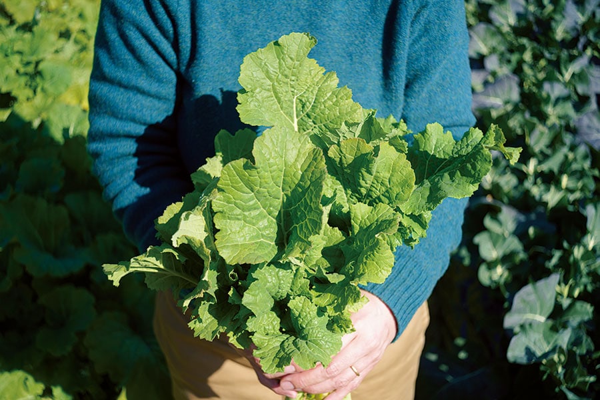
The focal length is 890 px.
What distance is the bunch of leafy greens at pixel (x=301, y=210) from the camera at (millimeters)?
approximately 953 millimeters

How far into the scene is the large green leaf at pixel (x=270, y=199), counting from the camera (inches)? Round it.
approximately 38 inches

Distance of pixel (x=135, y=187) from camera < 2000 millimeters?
yes

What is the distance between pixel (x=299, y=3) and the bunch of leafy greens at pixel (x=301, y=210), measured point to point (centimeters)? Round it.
approximately 33 centimeters

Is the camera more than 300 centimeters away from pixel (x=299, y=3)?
no

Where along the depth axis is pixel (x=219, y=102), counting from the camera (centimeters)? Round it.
approximately 118 centimeters

